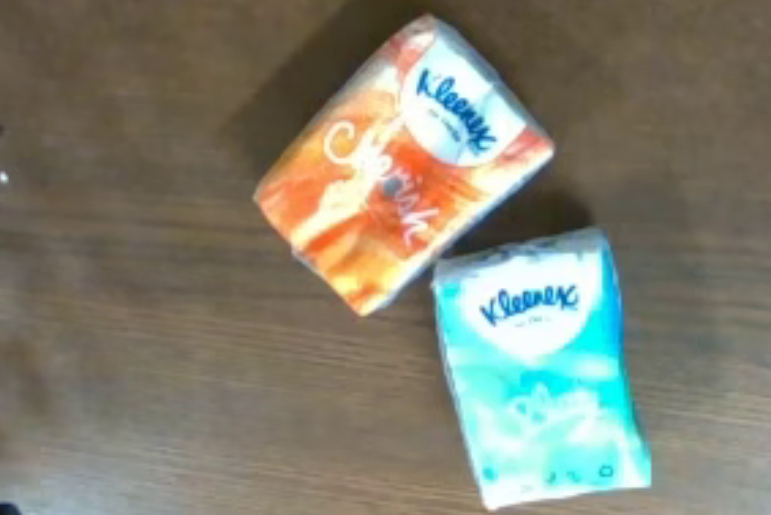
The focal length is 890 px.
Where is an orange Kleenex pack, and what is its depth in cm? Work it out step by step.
Location: (418, 148)
Endpoints: (294, 253), (497, 75)
Apparent size = sqrt((497 - 294)^2 + (253 - 75)^2) = 270 px
Actual size ≈ 7.8 cm
Depth = focal length * actual size / apparent size = 890 * 7.8 / 270 = 25.7 cm
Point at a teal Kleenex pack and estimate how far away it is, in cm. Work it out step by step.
Location: (527, 298)
Endpoints: (516, 245), (563, 497)
Apparent size = sqrt((563 - 516)^2 + (497 - 245)^2) = 256 px
Actual size ≈ 7.6 cm
Depth = focal length * actual size / apparent size = 890 * 7.6 / 256 = 26.4 cm
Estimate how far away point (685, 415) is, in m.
0.285
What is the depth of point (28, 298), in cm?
29.5
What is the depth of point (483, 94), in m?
0.249
